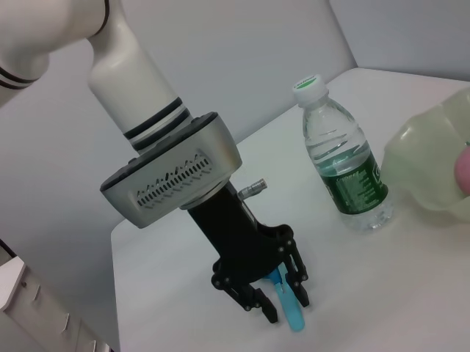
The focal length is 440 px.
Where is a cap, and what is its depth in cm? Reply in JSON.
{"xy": [311, 88], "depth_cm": 42.2}
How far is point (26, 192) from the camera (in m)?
0.80
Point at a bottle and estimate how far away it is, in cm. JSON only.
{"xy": [340, 154], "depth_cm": 44.4}
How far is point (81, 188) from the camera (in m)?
0.83
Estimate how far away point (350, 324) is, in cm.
40.1
